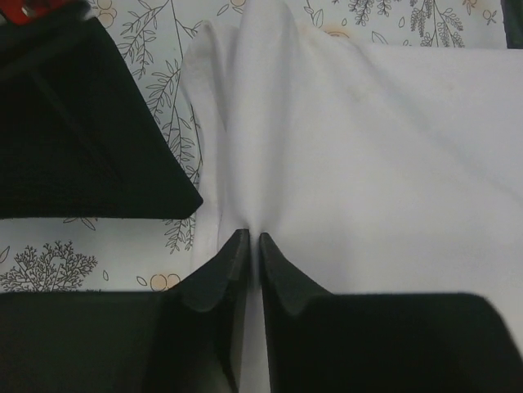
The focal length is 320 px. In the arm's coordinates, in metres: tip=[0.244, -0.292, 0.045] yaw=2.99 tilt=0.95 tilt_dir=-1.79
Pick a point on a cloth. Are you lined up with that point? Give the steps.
Cloth: pixel (373, 155)
Where the gripper would land, going straight down: (252, 238)
Gap right in the image ≈ 0.068 m
Gap up in the image ≈ 0.044 m
Image right, in the arm's axes = (cos(yaw), sin(yaw)) = (cos(2.99), sin(2.99)) = (-0.989, 0.151)
Image up, in the arm's axes = (-sin(yaw), cos(yaw)) = (-0.151, -0.989)
Move = gap right × image right + gap up × image up = 0.068 × (-0.989, 0.151) + 0.044 × (-0.151, -0.989) = (-0.074, -0.033) m
New position = tip + move = (0.244, -0.292) + (-0.074, -0.033) = (0.170, -0.325) m
Length of the move = √((-0.074)² + (-0.033)²) = 0.081 m
Lined up (within 0.02 m)? 0.081 ≥ 0.02, so no
